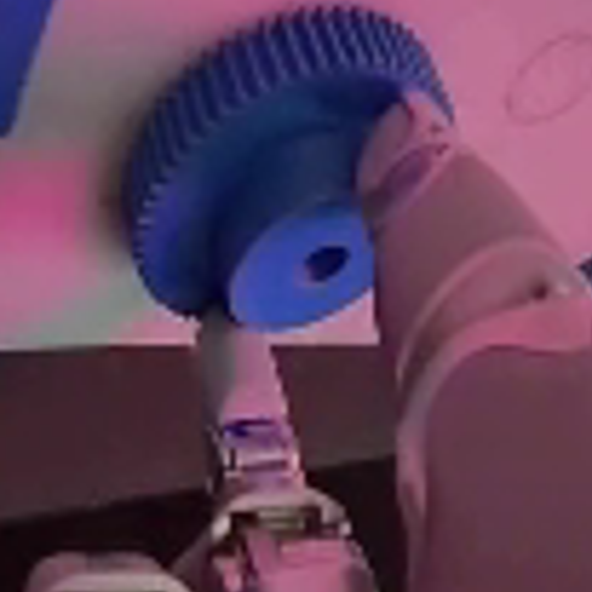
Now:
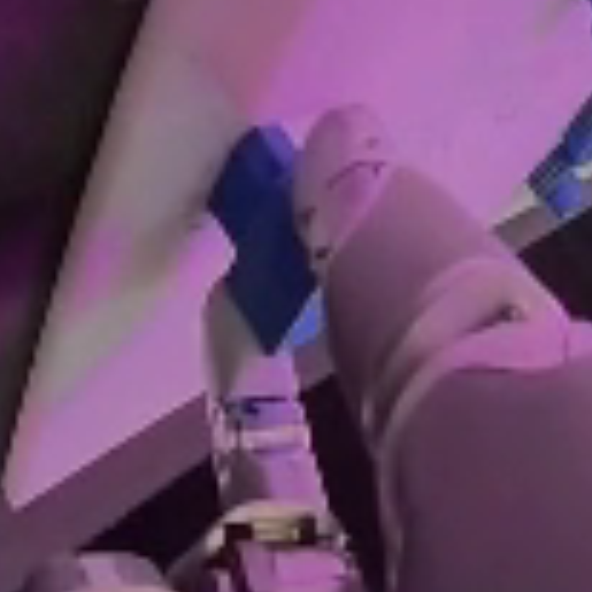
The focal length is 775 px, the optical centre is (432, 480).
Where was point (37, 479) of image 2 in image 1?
out of view
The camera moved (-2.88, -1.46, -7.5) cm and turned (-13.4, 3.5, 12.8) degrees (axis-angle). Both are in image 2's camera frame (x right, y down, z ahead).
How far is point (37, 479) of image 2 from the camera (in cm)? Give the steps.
Same point in image 1: out of view, so can't triangulate
Depth by eye: about 16.5 cm
